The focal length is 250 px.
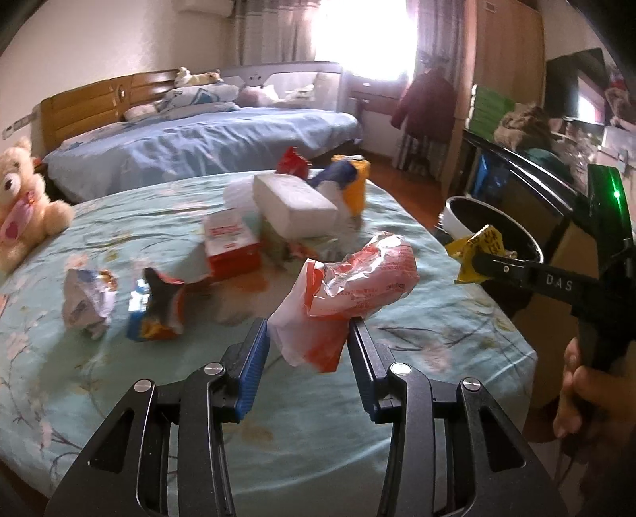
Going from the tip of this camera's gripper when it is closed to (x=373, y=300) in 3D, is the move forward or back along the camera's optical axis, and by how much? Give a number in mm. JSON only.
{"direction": "back", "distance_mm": 20}

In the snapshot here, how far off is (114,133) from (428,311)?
2302 mm

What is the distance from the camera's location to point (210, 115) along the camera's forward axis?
1386 millimetres

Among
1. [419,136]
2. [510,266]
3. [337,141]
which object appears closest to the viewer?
[510,266]

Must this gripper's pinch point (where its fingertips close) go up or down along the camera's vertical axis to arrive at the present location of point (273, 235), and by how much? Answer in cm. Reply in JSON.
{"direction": "up", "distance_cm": 6.0}

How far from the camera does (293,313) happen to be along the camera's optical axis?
111 mm

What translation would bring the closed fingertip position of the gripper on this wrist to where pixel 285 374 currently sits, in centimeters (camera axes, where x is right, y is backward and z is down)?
(-1.4, -2.6, 4.3)

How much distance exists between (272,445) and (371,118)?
288.9cm

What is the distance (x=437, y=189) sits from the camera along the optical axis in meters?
2.00

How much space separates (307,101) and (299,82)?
0.758 feet

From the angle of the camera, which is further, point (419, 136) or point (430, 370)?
point (419, 136)

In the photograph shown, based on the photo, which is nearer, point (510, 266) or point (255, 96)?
point (510, 266)

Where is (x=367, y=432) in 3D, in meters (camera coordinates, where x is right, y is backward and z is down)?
(0.038, -0.124, 0.107)

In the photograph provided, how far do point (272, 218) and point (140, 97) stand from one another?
2790mm

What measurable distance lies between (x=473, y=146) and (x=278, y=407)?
146.0 cm

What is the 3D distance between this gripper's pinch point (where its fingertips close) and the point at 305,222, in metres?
0.09

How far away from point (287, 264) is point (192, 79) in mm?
2013

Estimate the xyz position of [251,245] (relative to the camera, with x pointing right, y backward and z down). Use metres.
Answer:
(-0.051, -0.222, -0.014)

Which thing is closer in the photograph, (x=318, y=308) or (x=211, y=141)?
(x=318, y=308)

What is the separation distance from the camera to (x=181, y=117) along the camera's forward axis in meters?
1.41

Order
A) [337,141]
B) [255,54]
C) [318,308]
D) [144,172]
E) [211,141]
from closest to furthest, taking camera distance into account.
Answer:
[318,308], [144,172], [211,141], [337,141], [255,54]

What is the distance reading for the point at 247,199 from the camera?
0.27 meters

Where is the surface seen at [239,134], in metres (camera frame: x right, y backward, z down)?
(-0.216, -0.699, -0.412)

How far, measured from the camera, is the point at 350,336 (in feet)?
0.34

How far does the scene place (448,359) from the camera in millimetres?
167

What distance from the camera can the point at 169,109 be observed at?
4.626 feet

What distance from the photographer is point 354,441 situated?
11.9cm
